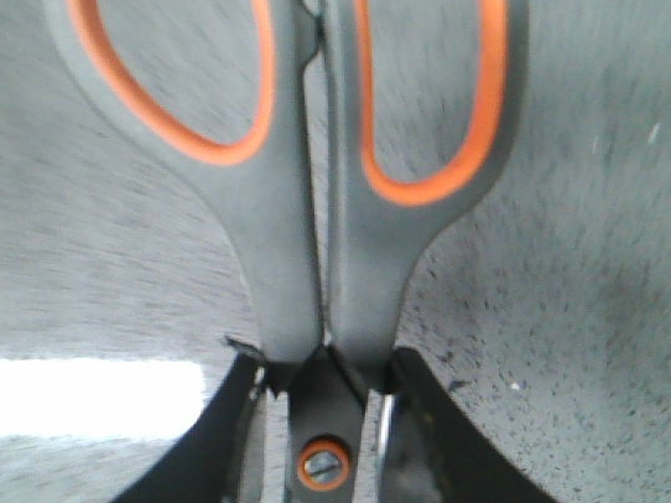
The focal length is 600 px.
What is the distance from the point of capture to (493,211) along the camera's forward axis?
25.3 centimetres

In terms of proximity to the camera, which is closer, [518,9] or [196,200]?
[518,9]

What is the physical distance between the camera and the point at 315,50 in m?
0.093

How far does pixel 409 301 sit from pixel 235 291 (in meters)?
0.071

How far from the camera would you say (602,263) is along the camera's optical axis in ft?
0.839

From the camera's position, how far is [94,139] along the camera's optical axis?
0.244 meters

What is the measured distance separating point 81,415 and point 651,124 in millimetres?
263

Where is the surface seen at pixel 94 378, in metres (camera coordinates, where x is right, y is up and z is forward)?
(-0.096, -0.050, 0.243)

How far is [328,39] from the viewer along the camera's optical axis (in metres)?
0.090

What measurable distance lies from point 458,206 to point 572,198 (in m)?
0.173

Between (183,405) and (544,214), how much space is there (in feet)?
0.547

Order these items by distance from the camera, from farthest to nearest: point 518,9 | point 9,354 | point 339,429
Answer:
point 9,354
point 339,429
point 518,9

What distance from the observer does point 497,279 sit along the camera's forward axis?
253 millimetres

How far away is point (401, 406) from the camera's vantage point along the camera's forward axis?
97mm

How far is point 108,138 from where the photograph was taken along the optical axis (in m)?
0.244

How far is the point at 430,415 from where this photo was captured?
3.59 inches

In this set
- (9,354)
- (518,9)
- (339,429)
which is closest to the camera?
(518,9)

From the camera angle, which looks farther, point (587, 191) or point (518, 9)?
point (587, 191)

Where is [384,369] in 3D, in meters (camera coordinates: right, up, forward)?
(0.009, -0.021, 0.109)

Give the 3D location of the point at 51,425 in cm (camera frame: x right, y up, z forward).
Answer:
(-11.2, -6.9, 24.2)

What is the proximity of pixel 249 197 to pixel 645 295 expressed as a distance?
0.215m

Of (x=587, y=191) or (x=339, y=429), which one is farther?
(x=587, y=191)

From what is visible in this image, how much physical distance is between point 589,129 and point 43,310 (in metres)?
0.235
